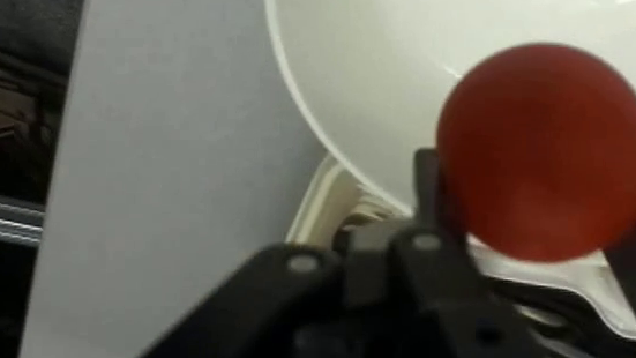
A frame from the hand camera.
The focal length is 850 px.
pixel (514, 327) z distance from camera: 10.0 cm
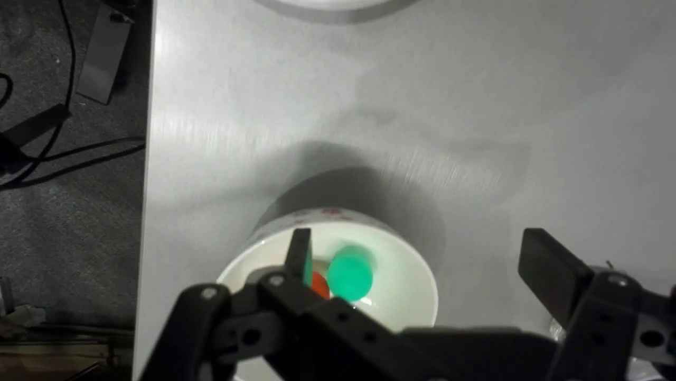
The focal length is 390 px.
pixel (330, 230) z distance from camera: 33.2 cm
